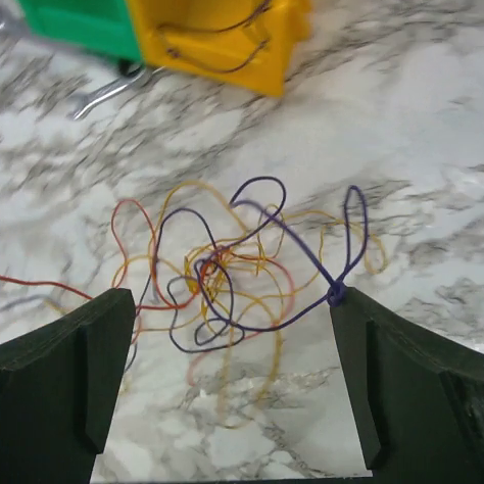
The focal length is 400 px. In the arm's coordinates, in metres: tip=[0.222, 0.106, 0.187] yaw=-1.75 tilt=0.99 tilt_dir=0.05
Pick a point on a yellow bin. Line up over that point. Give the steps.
Yellow bin: pixel (236, 40)
Spot straight below the gripper: (314, 285)
Gap right in the image: about -0.053 m
Gap up in the image: about 0.198 m
Image right, in the arm's axes = (cos(yaw), sin(yaw)) = (cos(-1.75), sin(-1.75)) = (-0.178, -0.984)
Image up, in the arm's axes = (-sin(yaw), cos(yaw)) = (0.984, -0.178)
Move = gap right * image right + gap up * image up = -0.053 * (-0.178, -0.984) + 0.198 * (0.984, -0.178) = (0.204, 0.017) m
Target = tip + move = (0.222, 0.106) + (0.204, 0.017) = (0.426, 0.123) m
Length of the move = sqrt(0.204^2 + 0.017^2) = 0.205 m
Lined up to begin with (within 0.02 m)? 0.205 >= 0.02, so no
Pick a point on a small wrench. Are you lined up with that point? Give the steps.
Small wrench: pixel (86, 101)
Spot straight below the gripper: (314, 285)
Gap right in the image: about -0.213 m
Gap up in the image: about 0.177 m
Image right, in the arm's axes = (cos(yaw), sin(yaw)) = (cos(-1.75), sin(-1.75)) = (-0.178, -0.984)
Image up, in the arm's axes = (-sin(yaw), cos(yaw)) = (0.984, -0.178)
Move = gap right * image right + gap up * image up = -0.213 * (-0.178, -0.984) + 0.177 * (0.984, -0.178) = (0.212, 0.178) m
Target = tip + move = (0.222, 0.106) + (0.212, 0.178) = (0.434, 0.284) m
Length of the move = sqrt(0.212^2 + 0.178^2) = 0.277 m
Lined up (within 0.02 m)? 0.277 >= 0.02, so no
